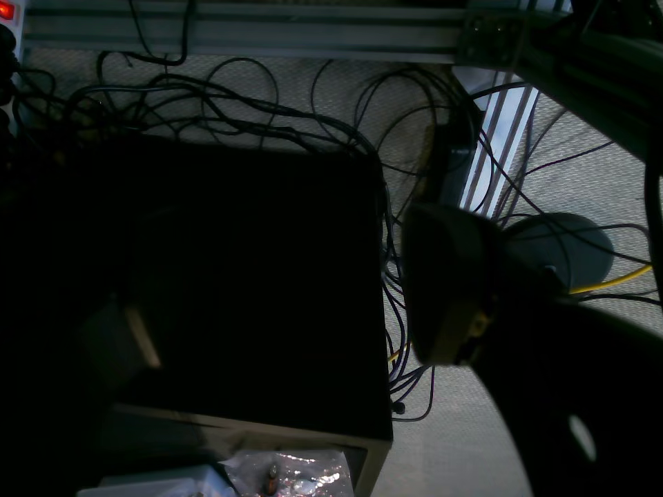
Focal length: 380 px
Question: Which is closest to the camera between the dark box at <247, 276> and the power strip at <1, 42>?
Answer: The dark box

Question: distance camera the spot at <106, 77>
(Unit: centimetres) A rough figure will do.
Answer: 60 cm

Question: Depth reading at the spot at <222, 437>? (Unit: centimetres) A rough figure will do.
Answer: 27 cm

